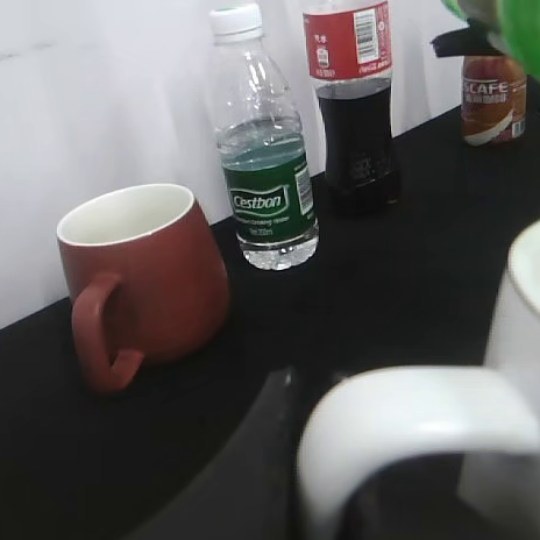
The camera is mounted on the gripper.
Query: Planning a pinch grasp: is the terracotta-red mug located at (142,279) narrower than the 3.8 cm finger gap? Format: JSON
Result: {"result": false}
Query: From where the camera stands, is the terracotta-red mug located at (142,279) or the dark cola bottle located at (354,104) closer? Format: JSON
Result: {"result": "terracotta-red mug"}
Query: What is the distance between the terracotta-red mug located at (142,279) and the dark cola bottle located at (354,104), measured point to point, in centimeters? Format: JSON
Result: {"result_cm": 19.3}
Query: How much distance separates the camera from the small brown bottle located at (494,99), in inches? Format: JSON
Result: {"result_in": 18.6}
